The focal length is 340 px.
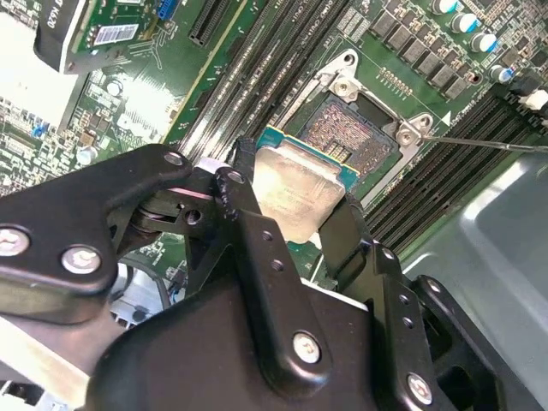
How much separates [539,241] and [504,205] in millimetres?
34

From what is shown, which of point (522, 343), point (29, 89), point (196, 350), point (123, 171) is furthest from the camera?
point (29, 89)

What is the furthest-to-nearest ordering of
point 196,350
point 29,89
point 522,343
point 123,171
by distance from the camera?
point 29,89 > point 522,343 > point 123,171 > point 196,350

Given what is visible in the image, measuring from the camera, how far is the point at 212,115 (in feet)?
0.606

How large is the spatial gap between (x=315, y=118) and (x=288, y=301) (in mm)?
135

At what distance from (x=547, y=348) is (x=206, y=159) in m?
0.161

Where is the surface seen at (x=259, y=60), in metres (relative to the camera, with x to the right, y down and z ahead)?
(-0.006, -0.073, 0.172)

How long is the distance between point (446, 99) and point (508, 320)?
0.116 metres

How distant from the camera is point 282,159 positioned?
136mm

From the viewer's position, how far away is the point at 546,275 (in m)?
0.158

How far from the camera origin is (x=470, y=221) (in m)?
0.210

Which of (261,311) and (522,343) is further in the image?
(522,343)

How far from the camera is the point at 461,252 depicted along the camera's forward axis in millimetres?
203

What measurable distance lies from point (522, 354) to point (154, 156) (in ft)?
0.568

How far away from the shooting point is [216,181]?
109 mm

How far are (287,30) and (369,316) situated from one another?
0.455 ft

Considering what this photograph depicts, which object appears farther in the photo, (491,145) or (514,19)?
(491,145)

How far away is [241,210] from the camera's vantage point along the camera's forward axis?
9.2 cm

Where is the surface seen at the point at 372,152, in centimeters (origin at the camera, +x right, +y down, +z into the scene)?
(5.8, -2.9, 19.5)

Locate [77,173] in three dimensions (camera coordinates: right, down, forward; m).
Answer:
(-0.045, -0.007, 0.078)

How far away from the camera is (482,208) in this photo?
0.208 m

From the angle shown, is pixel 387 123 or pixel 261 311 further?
pixel 387 123

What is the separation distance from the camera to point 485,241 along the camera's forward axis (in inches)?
7.65
